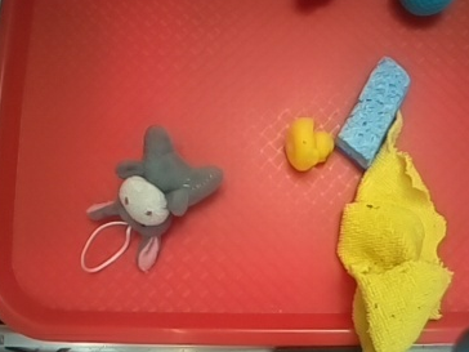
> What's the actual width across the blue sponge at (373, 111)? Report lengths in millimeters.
26 mm
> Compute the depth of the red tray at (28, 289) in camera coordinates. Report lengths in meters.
0.28 m
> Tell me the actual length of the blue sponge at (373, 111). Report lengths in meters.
0.07 m
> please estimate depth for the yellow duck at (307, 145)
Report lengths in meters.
0.26 m
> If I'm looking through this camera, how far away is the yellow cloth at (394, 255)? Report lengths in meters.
0.25 m
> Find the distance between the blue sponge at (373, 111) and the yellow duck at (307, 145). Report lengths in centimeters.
5 cm
